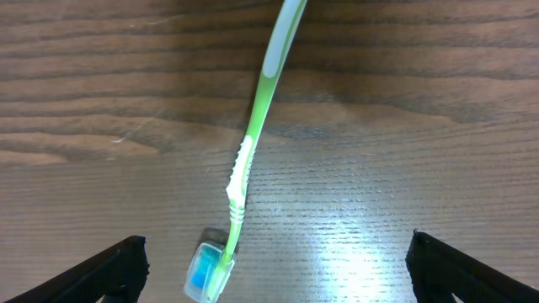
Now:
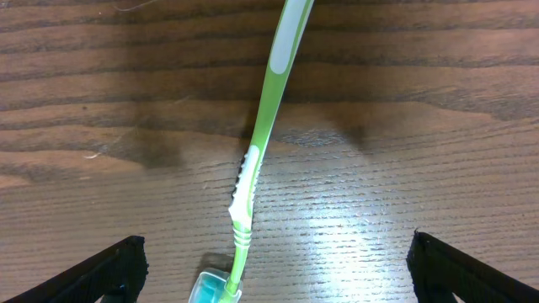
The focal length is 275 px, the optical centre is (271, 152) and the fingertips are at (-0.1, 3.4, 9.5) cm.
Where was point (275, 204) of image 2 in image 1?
[266, 187]
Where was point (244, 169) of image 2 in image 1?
[239, 156]
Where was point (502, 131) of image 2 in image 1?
[460, 133]
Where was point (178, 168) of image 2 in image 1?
[186, 153]
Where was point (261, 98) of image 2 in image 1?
[255, 98]
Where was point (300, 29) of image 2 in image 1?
[287, 42]
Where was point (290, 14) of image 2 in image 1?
[279, 31]
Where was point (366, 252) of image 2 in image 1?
[344, 235]
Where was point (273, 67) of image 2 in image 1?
[265, 72]
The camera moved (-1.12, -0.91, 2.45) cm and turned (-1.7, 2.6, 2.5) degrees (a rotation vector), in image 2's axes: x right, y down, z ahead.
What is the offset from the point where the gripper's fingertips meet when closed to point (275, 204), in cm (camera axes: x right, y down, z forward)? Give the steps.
Match in image 1: (266, 187)
Lens distortion: small
Without the rotation = (266, 187) rotated by (1.7, -2.6, -2.5) degrees = (255, 179)
Parallax in y = 179 - 204 = -25 px
Pixels from centre = 179 - 152 = 27 px
Depth = (focal length * move down - pixels from centre * move ahead) / parallax = (275 * (-0.91) - 27 * 2.45) / (-25) = (-250.25 - 66.15) / (-25) = -316.4 / (-25) = 12.7 cm
Right of the camera = (x - centre x) * depth / focal length = (275 - 271) * 12.7 / 275 = 0.2 cm
Down from the camera = (y - centre y) * depth / focal length = (204 - 152) * 12.7 / 275 = 2.4 cm
Offset = (right, down, depth) - fingertips = (0.2, 2.4, 12.7) - (-0.1, 3.4, 9.5) = (0.3, -1.0, 3.2) cm
Would the fingertips close on that exact spot? no
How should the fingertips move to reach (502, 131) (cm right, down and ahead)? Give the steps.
Match in image 1: (460, 133)
Lens distortion: small
Without the rotation = (460, 133) rotated by (1.7, -2.6, -2.5) degrees = (442, 118)
Parallax in x = 442 - 502 = -60 px
Pixels from centre = 442 - 271 = 171 px
Depth = (focal length * move right - pixels from centre * move ahead) / parallax = (275 * (-1.12) - 171 * 2.45) / (-60) = (-308 - 418.95) / (-60) = -726.95 / (-60) = 12.1 cm
Right of the camera = (x - centre x) * depth / focal length = (502 - 271) * 12.1 / 275 = 10.2 cm
Down from the camera = (y - centre y) * depth / focal length = (131 - 152) * 12.1 / 275 = -0.9 cm
Offset = (right, down, depth) - fingertips = (10.2, -0.9, 12.1) - (-0.1, 3.4, 9.5) = (10.3, -4.3, 2.6) cm
Would the fingertips close on that exact spot? no
